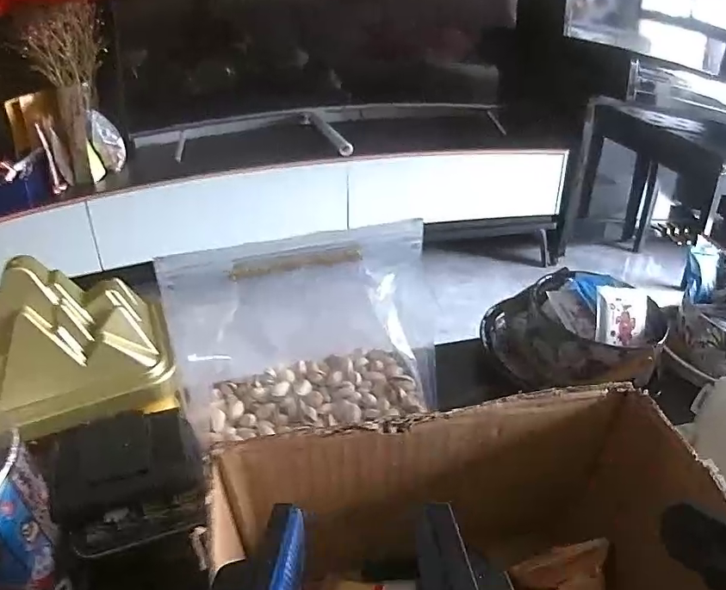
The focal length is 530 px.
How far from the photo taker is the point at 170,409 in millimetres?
353

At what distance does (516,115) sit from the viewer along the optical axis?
1662 millimetres

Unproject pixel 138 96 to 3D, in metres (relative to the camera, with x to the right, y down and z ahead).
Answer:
(-0.613, -0.576, 1.313)

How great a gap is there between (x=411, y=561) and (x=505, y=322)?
0.30 m

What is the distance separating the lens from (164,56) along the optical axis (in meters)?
1.28

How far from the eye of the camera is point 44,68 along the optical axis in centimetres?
113.3

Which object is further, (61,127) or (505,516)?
(61,127)

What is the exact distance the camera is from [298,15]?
1340mm

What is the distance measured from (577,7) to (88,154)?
57.18 inches

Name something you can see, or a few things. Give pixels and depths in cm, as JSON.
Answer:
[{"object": "gold ridged tin", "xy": [58, 343], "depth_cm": 32.6}]

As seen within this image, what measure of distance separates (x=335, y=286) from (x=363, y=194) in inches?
38.35

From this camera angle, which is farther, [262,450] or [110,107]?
[110,107]

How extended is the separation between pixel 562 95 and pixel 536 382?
1293 mm

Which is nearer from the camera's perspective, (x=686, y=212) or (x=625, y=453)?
(x=625, y=453)

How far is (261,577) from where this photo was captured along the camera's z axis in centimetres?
8.9

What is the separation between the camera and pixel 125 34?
1.21m

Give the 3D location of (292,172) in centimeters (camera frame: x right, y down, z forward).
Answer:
(-16.9, -30.0, 125.7)

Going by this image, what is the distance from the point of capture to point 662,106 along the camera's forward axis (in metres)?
1.32
